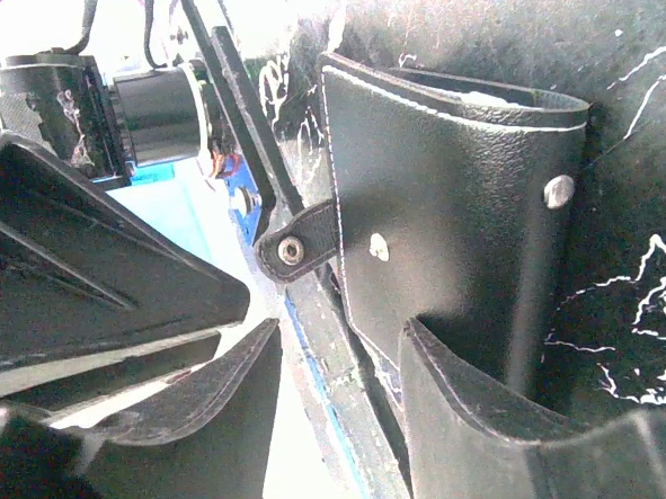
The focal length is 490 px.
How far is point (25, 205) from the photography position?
13.6 centimetres

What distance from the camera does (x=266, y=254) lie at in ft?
0.549

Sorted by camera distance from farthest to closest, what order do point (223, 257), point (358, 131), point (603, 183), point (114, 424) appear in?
point (223, 257) → point (358, 131) → point (603, 183) → point (114, 424)

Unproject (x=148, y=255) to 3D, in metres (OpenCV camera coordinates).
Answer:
(-0.054, 0.002, 0.145)

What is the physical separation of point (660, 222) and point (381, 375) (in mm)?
171

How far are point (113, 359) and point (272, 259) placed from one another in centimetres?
5.8

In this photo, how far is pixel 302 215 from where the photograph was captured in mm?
169

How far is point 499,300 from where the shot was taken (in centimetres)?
11.1

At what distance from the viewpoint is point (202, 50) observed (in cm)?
33.3

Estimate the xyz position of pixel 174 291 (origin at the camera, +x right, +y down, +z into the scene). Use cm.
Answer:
(-4.6, 1.2, 14.3)

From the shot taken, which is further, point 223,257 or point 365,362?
point 223,257

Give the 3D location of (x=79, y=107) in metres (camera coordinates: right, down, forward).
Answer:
(-0.145, -0.081, 0.285)

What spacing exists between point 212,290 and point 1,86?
0.206 metres

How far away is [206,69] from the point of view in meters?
0.329

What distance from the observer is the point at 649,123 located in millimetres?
84

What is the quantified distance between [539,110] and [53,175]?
12.3 cm

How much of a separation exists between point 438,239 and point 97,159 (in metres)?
0.247

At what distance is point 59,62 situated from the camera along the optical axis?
0.278 meters

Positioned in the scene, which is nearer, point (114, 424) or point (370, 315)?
point (114, 424)

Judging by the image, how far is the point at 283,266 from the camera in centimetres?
16.9

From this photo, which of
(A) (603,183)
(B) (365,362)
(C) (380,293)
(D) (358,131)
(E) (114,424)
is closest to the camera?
(E) (114,424)

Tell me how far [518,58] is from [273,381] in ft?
0.316

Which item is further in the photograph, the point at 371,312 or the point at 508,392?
the point at 371,312
